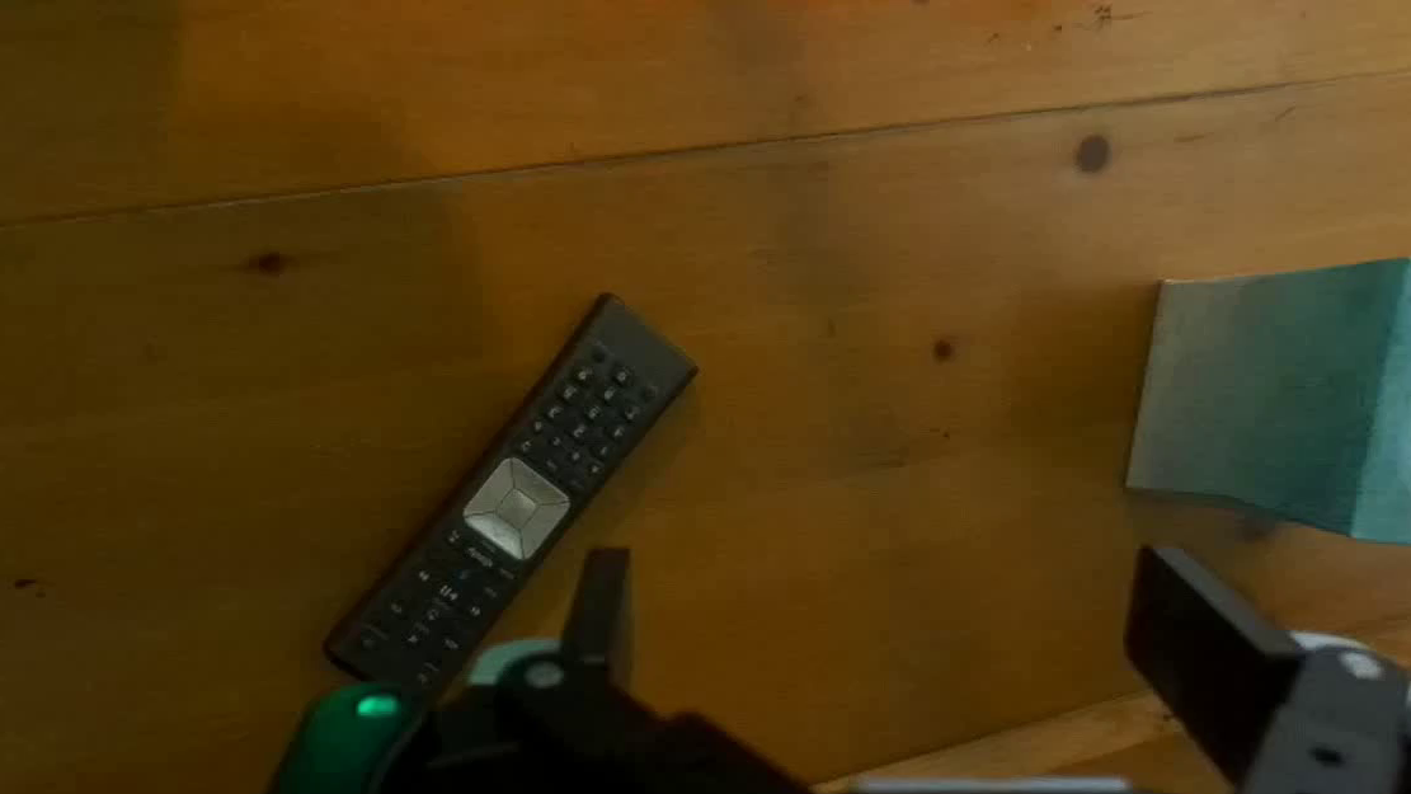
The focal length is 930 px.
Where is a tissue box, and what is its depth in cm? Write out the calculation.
Pixel: (1330, 398)
Edges: (1321, 527), (1346, 266)
Apparent size = sqrt((1346 - 1321)^2 + (527 - 266)^2) = 262 px
Physical size ≈ 10.8 cm
Distance from the camera = focal length * physical size / apparent size = 930 * 10.8 / 262 = 38.3 cm
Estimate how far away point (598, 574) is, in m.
0.15
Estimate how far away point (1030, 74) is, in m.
0.45
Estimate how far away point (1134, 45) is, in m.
0.46
